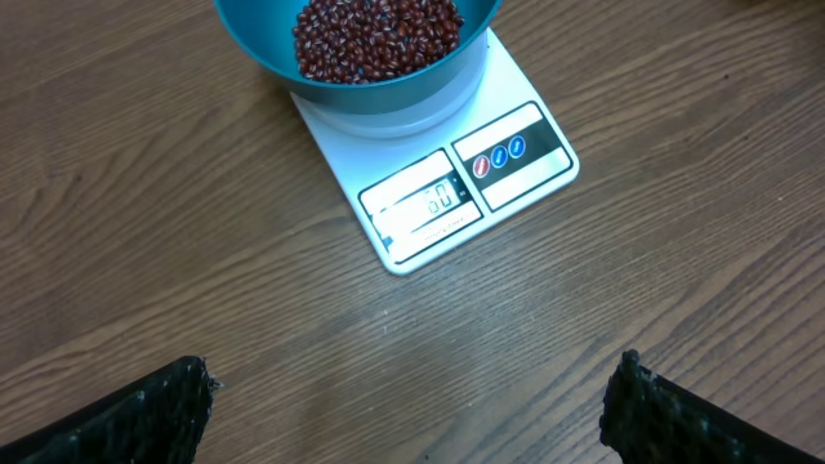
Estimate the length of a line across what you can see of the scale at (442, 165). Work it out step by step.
Real size ≈ 15.1 cm
Opposite edges: (343, 189), (532, 85)
Apparent size = √((532 - 343)² + (189 - 85)²) = 216 px
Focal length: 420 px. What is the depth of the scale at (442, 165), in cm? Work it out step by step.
Distance from the camera = focal length × real size / apparent size = 420 × 15.1 / 216 = 29.4 cm
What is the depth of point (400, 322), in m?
0.28
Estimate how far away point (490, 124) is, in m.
0.29
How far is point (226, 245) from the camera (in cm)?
29.9
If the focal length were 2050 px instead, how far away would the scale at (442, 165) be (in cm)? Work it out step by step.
Distance from the camera = focal length × real size / apparent size = 2050 × 15.1 / 216 = 143.3 cm
